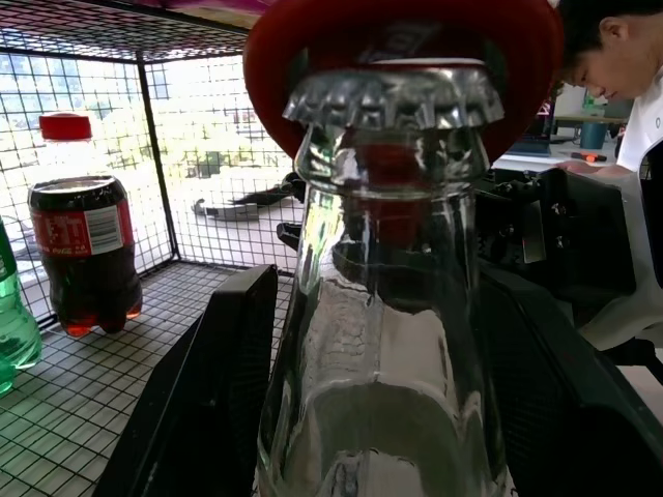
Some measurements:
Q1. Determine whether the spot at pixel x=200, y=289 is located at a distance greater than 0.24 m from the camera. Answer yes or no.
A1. yes

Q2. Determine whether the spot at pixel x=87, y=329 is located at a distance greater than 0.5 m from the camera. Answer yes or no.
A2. no

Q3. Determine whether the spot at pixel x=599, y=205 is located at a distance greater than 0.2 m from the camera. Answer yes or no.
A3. no

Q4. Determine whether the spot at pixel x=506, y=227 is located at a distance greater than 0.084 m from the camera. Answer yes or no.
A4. yes

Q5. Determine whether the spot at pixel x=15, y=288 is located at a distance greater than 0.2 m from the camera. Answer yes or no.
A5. yes

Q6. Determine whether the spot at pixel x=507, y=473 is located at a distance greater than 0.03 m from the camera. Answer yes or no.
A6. yes

